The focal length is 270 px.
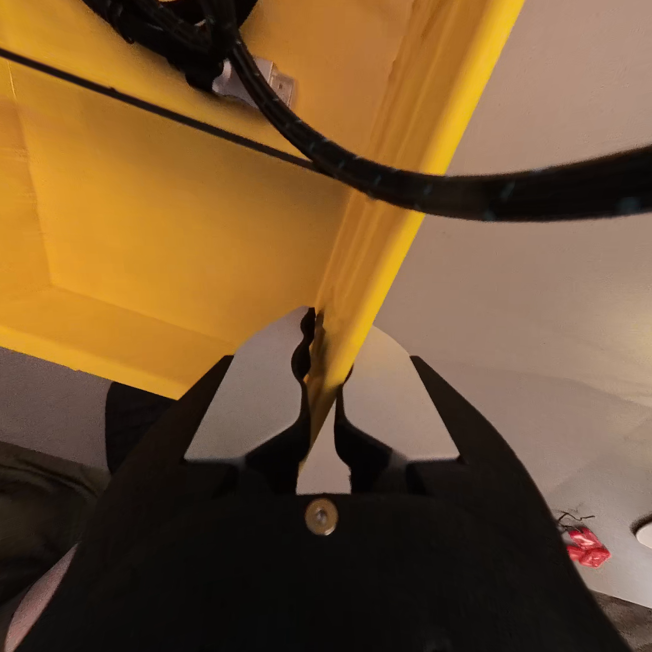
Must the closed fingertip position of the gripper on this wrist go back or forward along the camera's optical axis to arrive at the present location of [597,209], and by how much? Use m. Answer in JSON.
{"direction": "back", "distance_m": 0.107}

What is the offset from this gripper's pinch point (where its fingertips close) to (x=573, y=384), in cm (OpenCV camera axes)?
(17.8, 4.9, 5.1)

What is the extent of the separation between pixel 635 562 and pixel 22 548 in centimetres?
73.3

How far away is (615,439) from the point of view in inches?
8.47

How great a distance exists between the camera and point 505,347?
0.19 m

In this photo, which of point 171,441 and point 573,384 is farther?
point 573,384

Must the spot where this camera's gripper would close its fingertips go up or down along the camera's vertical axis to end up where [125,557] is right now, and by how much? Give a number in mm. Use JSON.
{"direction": "down", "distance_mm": 45}

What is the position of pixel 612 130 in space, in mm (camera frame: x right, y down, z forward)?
(135, -92, 129)

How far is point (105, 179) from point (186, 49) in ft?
0.29

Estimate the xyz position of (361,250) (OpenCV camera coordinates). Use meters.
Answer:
(0.013, -0.027, 0.097)

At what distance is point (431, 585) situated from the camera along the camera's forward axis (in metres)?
0.04

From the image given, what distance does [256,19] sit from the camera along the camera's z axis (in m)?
0.12

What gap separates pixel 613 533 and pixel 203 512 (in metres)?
0.50

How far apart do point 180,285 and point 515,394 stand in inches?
10.07

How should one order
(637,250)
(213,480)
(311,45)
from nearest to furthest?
1. (213,480)
2. (311,45)
3. (637,250)

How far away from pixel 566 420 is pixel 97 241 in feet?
1.19

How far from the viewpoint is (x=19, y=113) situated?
148 mm

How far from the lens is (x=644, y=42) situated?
0.11 metres

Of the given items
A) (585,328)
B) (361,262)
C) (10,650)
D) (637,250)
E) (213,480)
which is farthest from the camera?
(10,650)

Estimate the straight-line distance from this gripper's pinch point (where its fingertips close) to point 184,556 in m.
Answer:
0.11

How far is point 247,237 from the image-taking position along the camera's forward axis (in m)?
0.17

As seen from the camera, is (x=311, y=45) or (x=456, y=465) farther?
(x=311, y=45)

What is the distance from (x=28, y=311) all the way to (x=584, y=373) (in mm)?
374

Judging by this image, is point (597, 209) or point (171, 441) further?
point (171, 441)

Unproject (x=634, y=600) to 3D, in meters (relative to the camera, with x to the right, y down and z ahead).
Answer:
(0.434, 0.386, 0.384)

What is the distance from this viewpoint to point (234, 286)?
0.18 m

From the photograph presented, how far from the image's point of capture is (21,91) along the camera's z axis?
144mm
